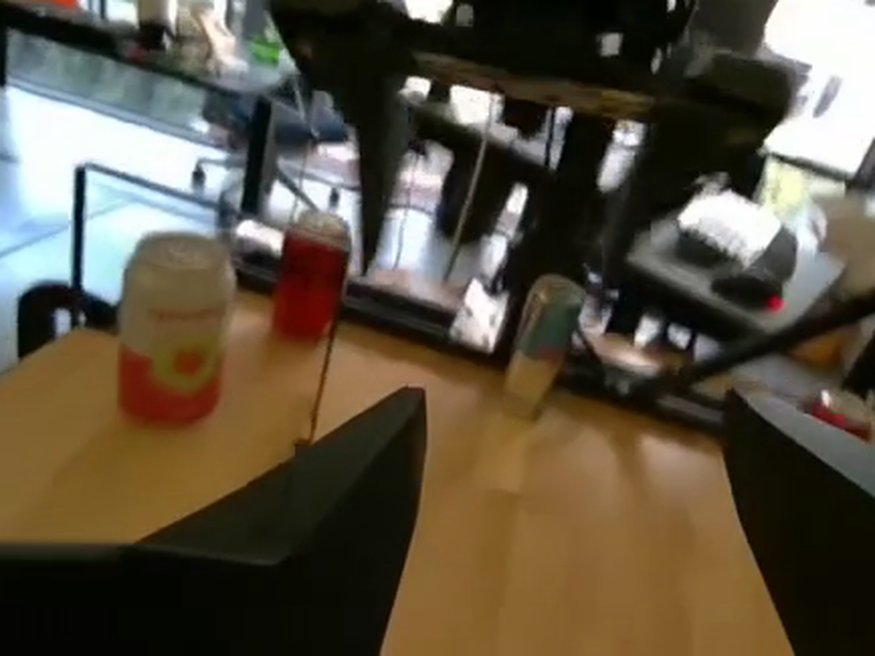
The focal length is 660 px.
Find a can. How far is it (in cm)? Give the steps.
Location: (178, 275)
Endpoints: (162, 420), (185, 233)
Span in the image = sqrt((185 - 162)^2 + (420 - 233)^2) = 188 px
Real span: about 13.0 cm
Distance = focal length * real span / span in the image = 660 * 13.0 / 188 = 45.6 cm
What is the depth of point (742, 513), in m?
0.097
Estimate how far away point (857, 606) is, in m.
0.071
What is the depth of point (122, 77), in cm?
337.3
